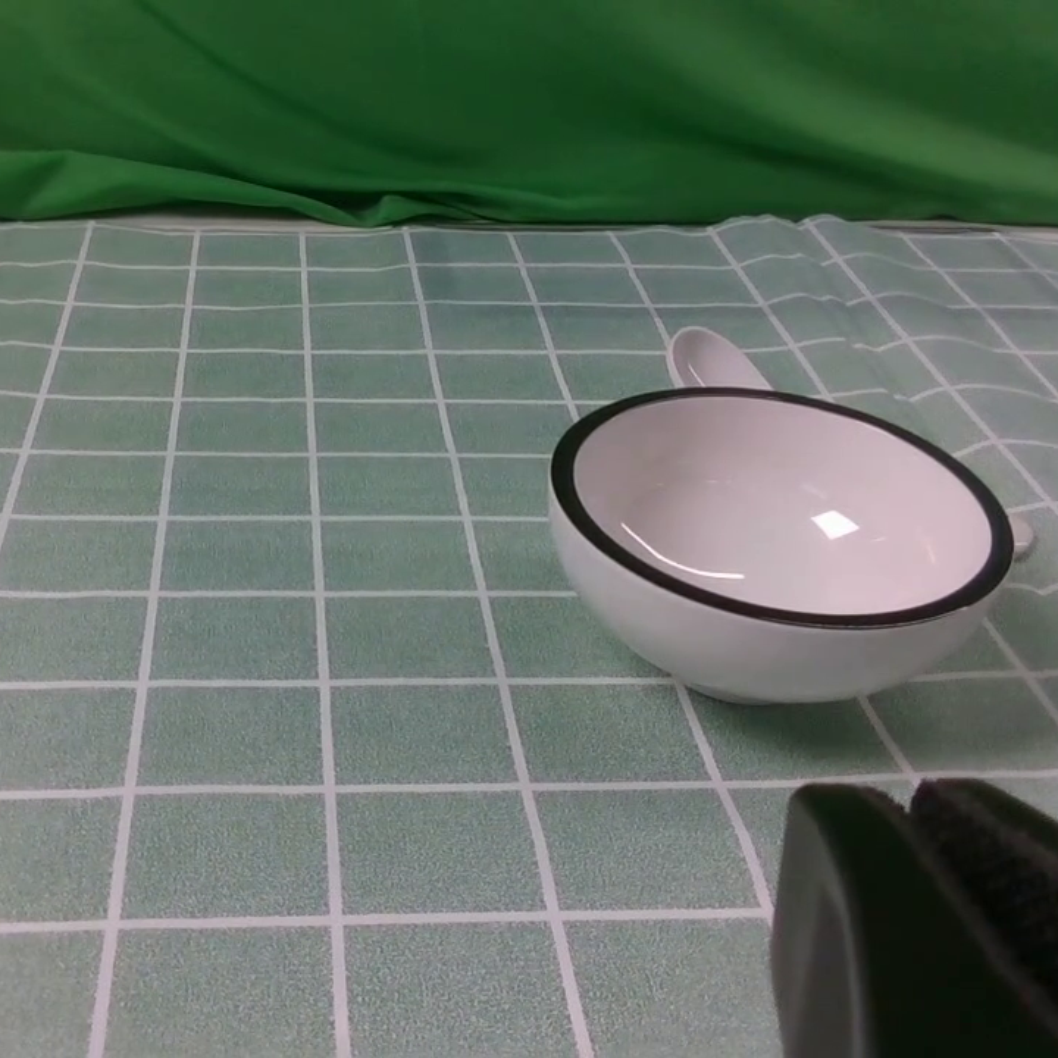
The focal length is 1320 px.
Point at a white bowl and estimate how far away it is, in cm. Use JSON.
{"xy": [776, 535], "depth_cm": 36.8}
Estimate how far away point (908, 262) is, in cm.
59.9
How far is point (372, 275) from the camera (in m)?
0.57
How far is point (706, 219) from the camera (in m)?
0.63
